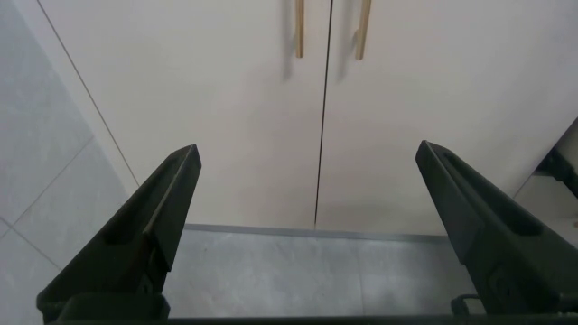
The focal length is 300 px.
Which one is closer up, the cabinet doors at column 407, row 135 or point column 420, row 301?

the cabinet doors at column 407, row 135

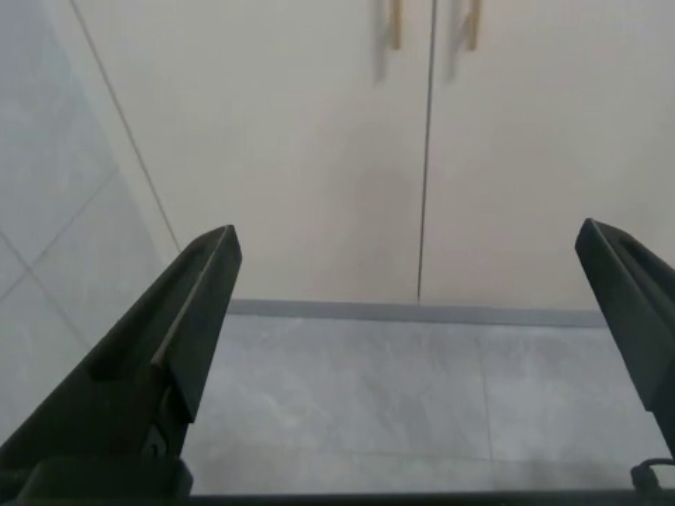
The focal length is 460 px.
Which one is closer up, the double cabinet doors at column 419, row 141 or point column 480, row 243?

the double cabinet doors at column 419, row 141

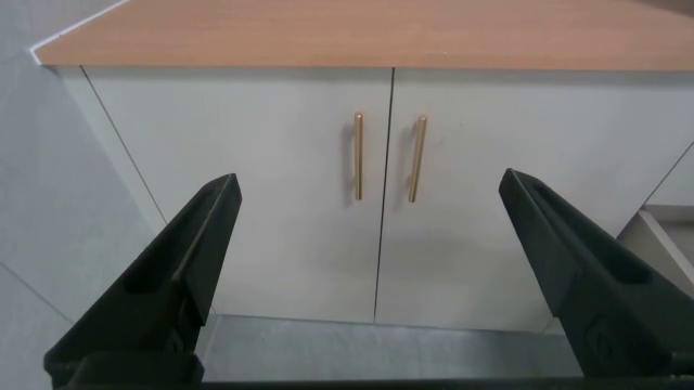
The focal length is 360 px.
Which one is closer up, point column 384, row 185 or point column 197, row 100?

point column 197, row 100

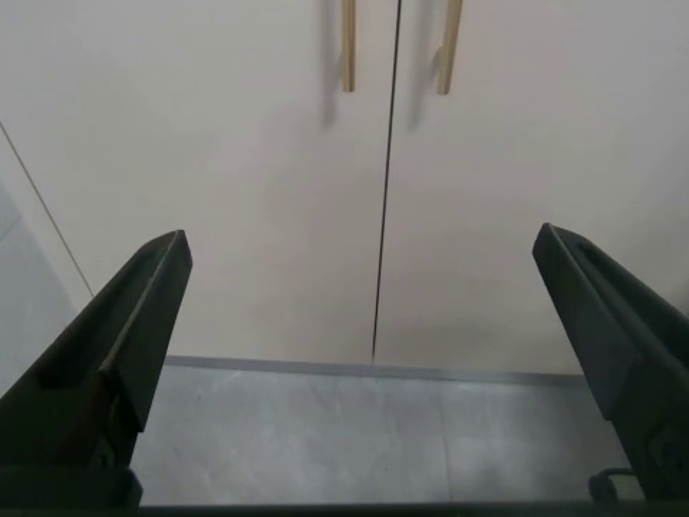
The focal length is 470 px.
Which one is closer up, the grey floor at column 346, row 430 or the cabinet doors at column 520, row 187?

the cabinet doors

